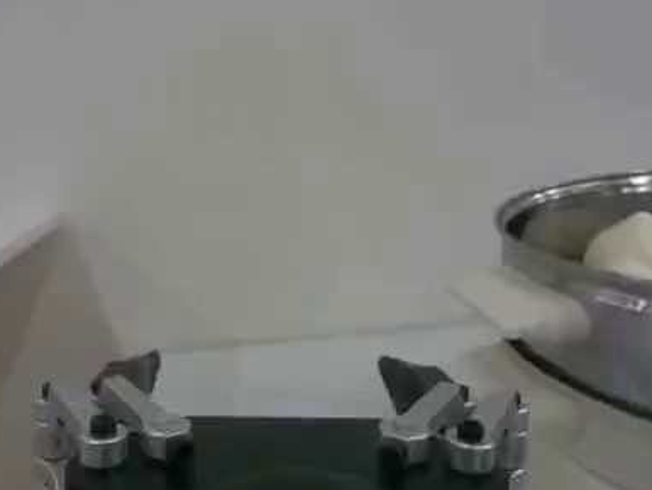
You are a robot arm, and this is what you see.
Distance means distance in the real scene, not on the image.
Between the spot at pixel 625,50 and the spot at pixel 212,177, the distance is 493 mm.
Between the spot at pixel 339,283 and the spot at pixel 165,316, the distance is 237 mm.
Between the spot at pixel 530,136 and the spot at pixel 613,361, the distance is 430 mm.
